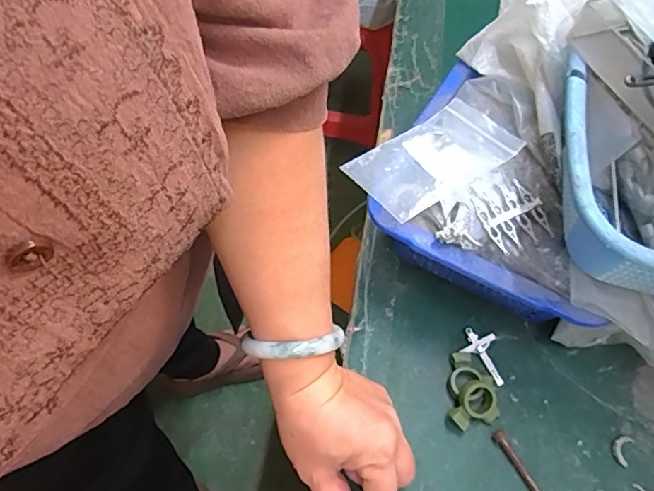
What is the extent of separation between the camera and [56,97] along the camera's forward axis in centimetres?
13.1

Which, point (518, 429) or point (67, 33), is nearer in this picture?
point (67, 33)

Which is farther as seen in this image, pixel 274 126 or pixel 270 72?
pixel 274 126

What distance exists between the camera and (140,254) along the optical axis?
6.92 inches

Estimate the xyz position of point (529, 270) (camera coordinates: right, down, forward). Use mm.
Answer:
(141, 18, 364)

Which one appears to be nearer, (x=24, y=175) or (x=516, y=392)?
(x=24, y=175)

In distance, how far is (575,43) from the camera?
35.7 centimetres

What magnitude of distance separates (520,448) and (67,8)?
38.9 centimetres

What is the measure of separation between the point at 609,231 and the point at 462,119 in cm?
17.6

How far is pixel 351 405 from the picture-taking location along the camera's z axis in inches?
12.96

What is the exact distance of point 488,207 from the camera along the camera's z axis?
0.383m

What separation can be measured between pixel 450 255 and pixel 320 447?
0.157m

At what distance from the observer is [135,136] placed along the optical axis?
15.4 cm

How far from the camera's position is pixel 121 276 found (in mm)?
176

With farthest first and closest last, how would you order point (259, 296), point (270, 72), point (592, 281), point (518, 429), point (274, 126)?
point (518, 429) > point (592, 281) > point (259, 296) > point (274, 126) > point (270, 72)

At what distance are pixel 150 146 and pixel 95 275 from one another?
0.047 m

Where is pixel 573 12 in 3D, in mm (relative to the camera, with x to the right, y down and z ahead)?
(181, -171, 383)

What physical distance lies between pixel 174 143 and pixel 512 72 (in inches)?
14.85

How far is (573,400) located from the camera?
404 millimetres

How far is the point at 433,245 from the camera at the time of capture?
1.225 feet

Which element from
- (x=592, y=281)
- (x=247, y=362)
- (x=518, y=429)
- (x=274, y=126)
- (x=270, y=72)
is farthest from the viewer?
(x=247, y=362)

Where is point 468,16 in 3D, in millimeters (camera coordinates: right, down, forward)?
(180, -291, 662)

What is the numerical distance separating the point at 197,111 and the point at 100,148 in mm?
41
